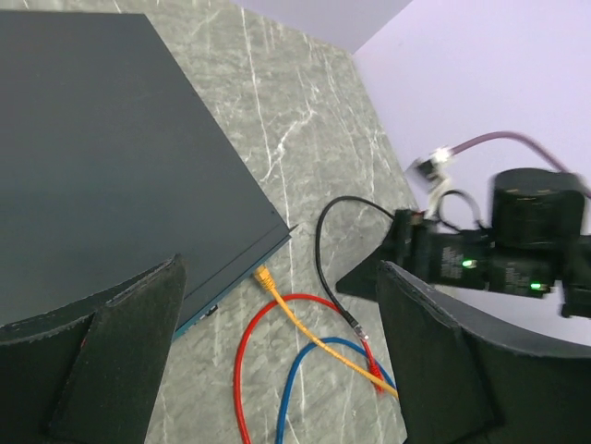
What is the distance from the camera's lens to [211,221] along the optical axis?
0.342m

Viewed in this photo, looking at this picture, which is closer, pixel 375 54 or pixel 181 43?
pixel 181 43

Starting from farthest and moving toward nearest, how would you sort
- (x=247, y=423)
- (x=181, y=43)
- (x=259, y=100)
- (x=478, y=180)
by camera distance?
(x=478, y=180) > (x=259, y=100) > (x=181, y=43) > (x=247, y=423)

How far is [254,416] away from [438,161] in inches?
12.40

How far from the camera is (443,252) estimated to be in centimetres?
36.1

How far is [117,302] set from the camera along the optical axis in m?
0.095

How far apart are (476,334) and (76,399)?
3.40 inches

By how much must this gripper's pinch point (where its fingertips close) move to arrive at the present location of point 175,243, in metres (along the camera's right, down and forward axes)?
(-0.095, -0.001, 0.159)

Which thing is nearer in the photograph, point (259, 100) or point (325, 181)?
point (259, 100)

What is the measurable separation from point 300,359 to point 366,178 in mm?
379

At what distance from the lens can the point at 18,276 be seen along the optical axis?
0.226 meters

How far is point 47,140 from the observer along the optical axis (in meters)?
0.269

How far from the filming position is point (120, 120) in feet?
1.039

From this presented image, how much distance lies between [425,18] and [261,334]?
28.61 inches

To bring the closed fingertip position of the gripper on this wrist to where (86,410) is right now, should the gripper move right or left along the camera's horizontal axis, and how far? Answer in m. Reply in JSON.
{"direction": "left", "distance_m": 0.041}

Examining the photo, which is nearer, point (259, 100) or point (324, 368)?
point (324, 368)

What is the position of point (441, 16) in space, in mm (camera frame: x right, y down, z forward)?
(300, -423, 727)

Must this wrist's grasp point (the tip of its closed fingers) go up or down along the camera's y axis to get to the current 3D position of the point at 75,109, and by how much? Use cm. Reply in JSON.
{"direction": "up", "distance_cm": 11.1}

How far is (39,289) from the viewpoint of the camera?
9.10 inches

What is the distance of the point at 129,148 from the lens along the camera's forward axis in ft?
1.027

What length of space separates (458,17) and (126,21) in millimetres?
637

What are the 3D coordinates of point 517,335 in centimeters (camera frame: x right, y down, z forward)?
(4.7, 2.3, 7.5)

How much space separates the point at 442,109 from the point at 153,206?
654mm

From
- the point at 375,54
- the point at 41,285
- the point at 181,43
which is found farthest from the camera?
the point at 375,54

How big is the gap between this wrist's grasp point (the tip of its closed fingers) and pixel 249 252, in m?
0.213

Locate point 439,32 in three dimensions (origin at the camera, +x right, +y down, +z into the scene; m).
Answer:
(0.298, -0.393, 0.735)

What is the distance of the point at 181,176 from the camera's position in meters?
0.338
